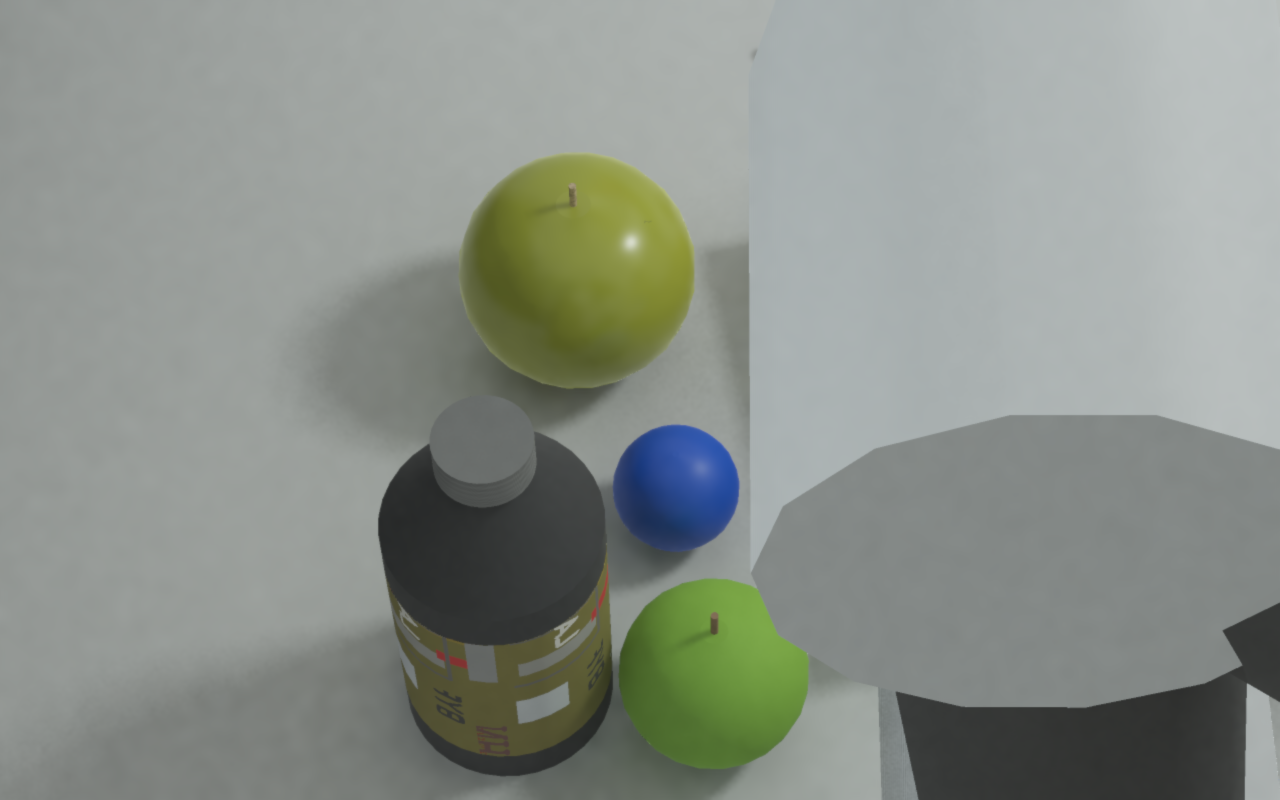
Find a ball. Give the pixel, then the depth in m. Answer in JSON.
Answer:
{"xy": [676, 488], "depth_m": 0.904}

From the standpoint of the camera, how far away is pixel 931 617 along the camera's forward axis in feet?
1.673

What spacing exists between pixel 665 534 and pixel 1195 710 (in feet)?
1.081

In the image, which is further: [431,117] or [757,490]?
[431,117]

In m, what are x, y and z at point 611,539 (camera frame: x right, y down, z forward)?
(-0.010, 0.048, 0.939)

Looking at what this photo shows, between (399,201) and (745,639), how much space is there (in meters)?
0.254

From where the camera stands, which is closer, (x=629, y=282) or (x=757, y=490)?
(x=757, y=490)

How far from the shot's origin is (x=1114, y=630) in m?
0.513

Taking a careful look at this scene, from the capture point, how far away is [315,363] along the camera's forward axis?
981 mm

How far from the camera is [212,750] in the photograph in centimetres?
89.8

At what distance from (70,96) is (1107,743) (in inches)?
23.20

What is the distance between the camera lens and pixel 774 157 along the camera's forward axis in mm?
523

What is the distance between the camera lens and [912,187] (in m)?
0.486

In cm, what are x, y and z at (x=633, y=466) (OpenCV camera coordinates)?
(-0.2, 2.2, 91.1)

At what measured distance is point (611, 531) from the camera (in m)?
0.941

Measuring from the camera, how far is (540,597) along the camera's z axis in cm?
80.4

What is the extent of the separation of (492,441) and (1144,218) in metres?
0.338

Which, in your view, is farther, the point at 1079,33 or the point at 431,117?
the point at 431,117
